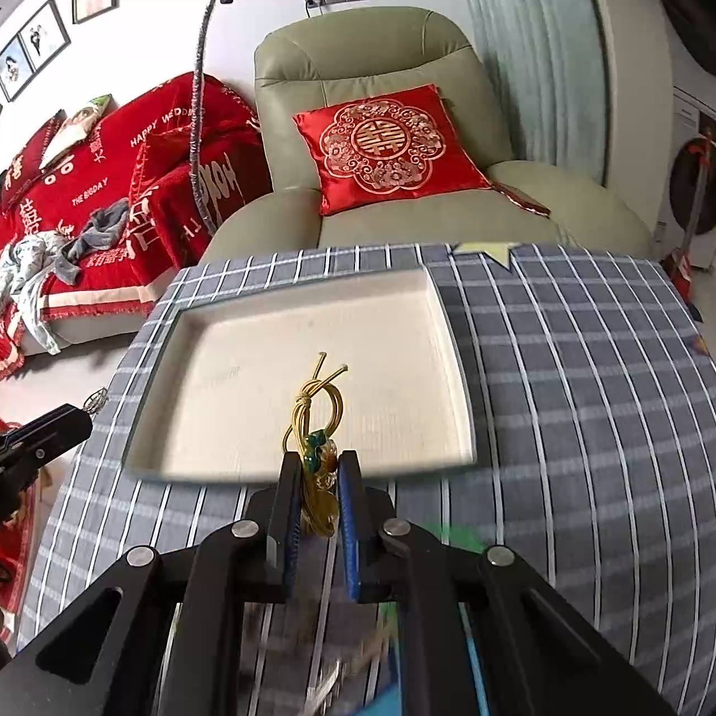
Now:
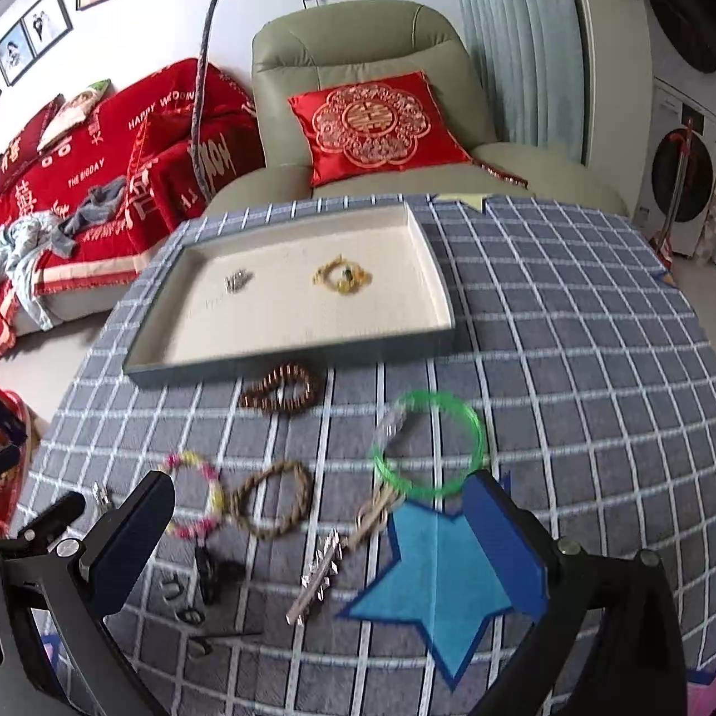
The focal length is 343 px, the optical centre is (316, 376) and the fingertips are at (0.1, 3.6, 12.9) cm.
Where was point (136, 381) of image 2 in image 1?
[137, 476]
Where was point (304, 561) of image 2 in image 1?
[309, 677]
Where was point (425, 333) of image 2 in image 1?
[442, 464]
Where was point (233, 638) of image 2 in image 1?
out of view
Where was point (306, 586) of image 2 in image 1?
[311, 697]
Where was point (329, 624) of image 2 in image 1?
out of view
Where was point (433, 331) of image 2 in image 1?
[451, 462]
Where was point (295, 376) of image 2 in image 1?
[303, 492]
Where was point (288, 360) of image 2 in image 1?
[295, 474]
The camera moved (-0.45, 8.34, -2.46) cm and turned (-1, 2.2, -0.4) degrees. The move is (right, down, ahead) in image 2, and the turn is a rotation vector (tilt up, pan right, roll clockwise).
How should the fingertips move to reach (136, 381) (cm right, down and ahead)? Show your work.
Same point in image 1: (137, 476)
Lens distortion: too large to triangulate
Depth ≈ 29.4 cm
Right of the camera ≈ -17.1 cm
Down from the camera ≈ 0.5 cm
Offset = (right, down, depth) - fingertips = (-17.1, 0.5, 29.4) - (0.1, 3.6, 12.9) = (-17.2, -3.1, 16.5) cm
Would the fingertips close on that exact spot? no
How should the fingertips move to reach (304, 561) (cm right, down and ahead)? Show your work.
Same point in image 1: (309, 677)
Lens distortion: too large to triangulate
Depth ≈ 19.0 cm
Right of the camera ≈ -0.8 cm
Down from the camera ≈ 11.4 cm
Offset = (right, down, depth) - fingertips = (-0.8, 11.4, 19.0) - (0.1, 3.6, 12.9) = (-0.9, 7.8, 6.1) cm
Would the fingertips close on that exact spot? no
